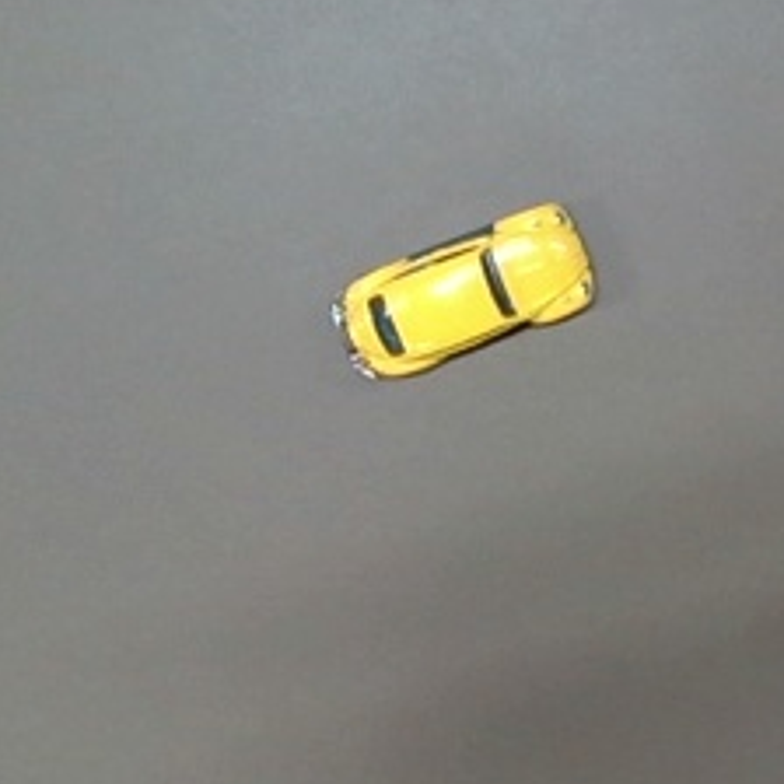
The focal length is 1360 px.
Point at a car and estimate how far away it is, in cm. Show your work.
Pixel: (512, 274)
Edge pixels: (348, 341), (583, 249)
Size in the image = sqrt((583 - 348)**2 + (341 - 249)**2) = 252 px
True size ~ 10.5 cm
Distance from the camera = focal length * true size / size in the image = 1360 * 10.5 / 252 = 56.7 cm
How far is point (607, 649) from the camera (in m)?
0.621
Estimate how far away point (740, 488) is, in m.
0.606
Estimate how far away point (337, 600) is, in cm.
61.4
